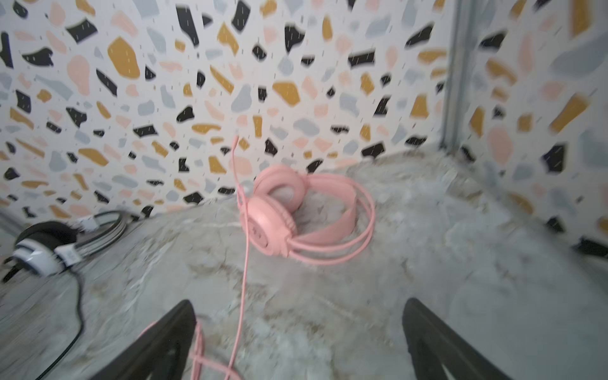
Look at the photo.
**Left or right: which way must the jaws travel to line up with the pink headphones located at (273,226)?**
left

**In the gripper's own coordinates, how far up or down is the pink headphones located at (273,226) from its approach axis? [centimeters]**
down by 10.4 centimeters

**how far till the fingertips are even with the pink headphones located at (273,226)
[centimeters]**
19.8 centimeters

